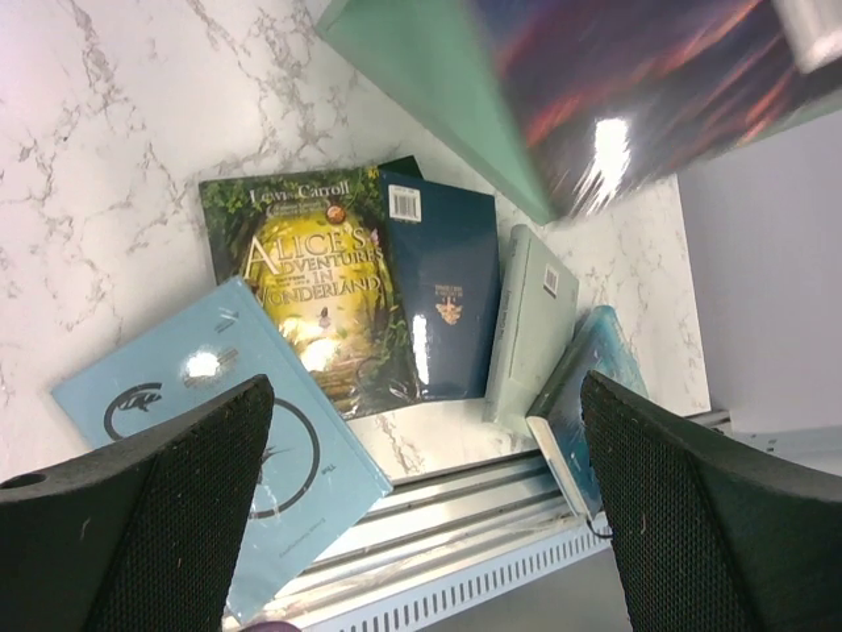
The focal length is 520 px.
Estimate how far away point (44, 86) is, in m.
0.38
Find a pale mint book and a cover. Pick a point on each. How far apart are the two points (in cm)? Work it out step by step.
Pale mint book: pixel (536, 316), depth ≈ 56.0 cm
Cover: pixel (442, 227), depth ≈ 51.5 cm
Difference in the image plane ≈ 13.6 cm
Depth difference = 56.0 − 51.5 = 4.5 cm
Straight-line distance = √(difference in the image plane² + depth difference²) = √(13.6² + 4.5²) = 14.3 cm
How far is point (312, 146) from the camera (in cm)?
49.2
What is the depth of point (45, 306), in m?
0.36
